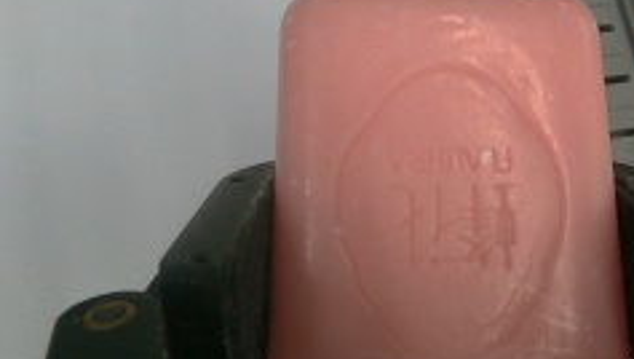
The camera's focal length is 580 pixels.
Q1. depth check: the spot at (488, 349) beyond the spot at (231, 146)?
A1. no

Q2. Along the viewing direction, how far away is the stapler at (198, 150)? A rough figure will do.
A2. can't see any stapler

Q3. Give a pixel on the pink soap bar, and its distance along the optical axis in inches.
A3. (448, 245), 3 inches

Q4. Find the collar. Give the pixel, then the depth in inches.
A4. not found

